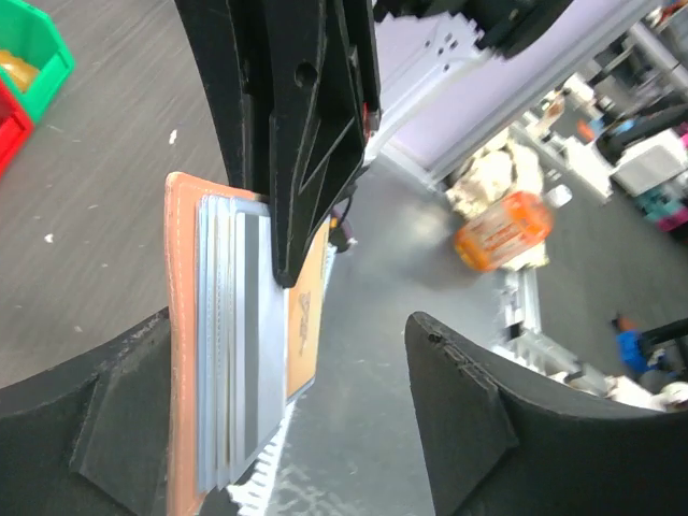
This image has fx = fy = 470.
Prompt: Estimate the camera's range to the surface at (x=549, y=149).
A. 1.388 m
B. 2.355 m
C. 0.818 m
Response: A.

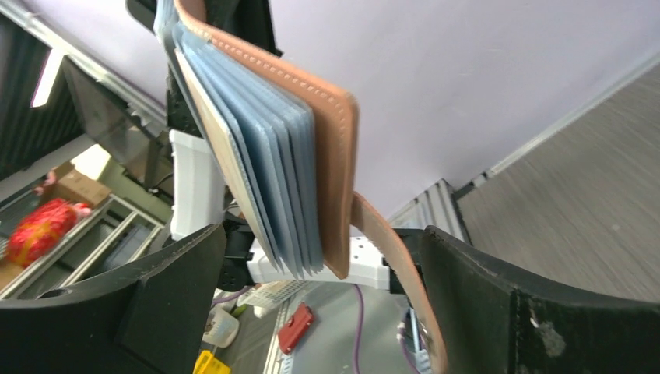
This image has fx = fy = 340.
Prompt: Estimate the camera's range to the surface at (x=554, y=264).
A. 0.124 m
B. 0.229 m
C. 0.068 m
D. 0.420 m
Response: D.

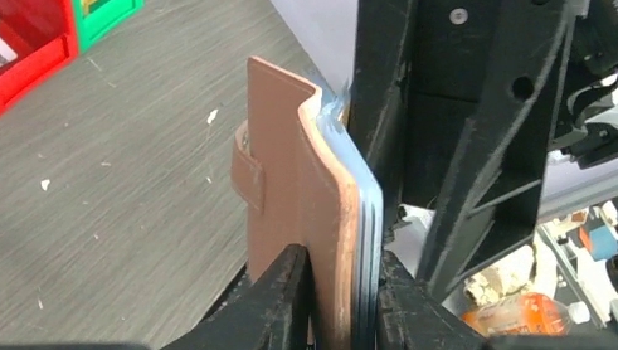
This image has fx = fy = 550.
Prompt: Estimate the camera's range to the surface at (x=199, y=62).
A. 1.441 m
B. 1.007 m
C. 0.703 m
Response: C.

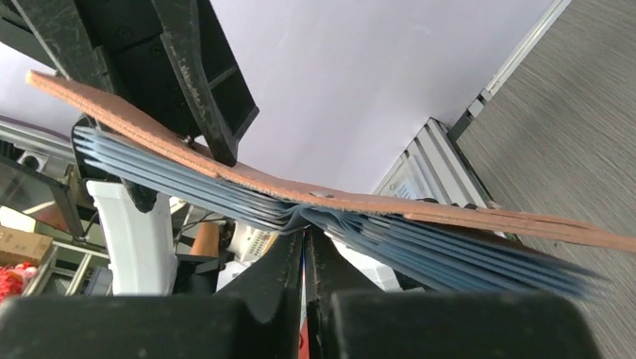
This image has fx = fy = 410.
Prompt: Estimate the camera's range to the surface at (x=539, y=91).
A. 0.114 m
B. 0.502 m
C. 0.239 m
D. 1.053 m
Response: B.

